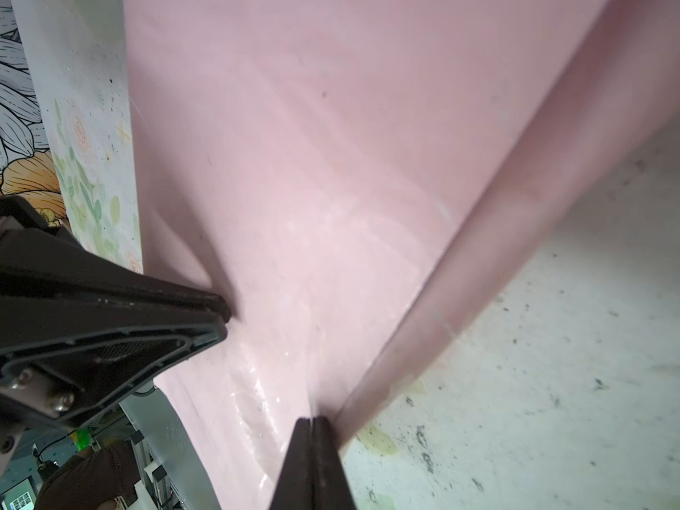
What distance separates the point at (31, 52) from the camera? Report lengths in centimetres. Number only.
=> 37.1
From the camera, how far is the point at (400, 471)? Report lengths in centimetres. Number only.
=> 18.8
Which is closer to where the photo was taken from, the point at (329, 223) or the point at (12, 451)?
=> point at (329, 223)
